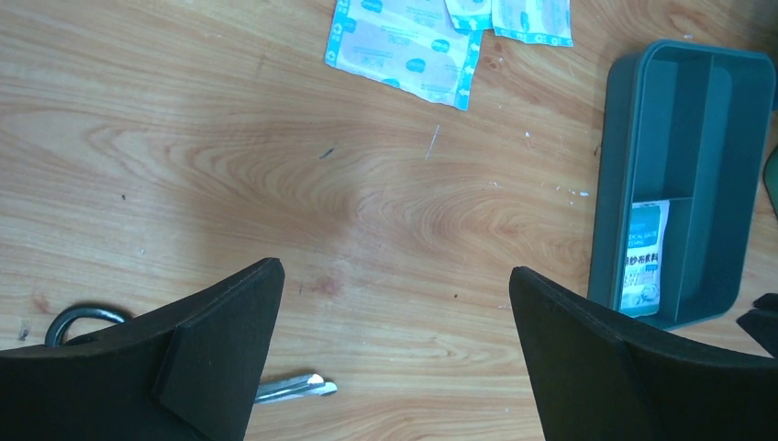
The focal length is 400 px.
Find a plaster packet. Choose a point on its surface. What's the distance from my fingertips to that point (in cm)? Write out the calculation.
Where the fingertips would meet: at (394, 274), depth ≈ 14.9 cm
Plaster packet: at (398, 45), depth ≈ 21.7 cm
Ahead = object depth − fingertip depth = 21.7 − 14.9 = 6.8 cm
Right of the fingertips ≈ 0.2 cm
Down from the fingertips ≈ -11.7 cm
Distance = √(ahead² + right² + down²) = √(6.8² + 0.2² + (-11.7)²) = 13.5 cm
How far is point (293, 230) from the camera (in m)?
0.215
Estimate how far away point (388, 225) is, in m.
0.236
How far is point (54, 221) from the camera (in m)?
0.174
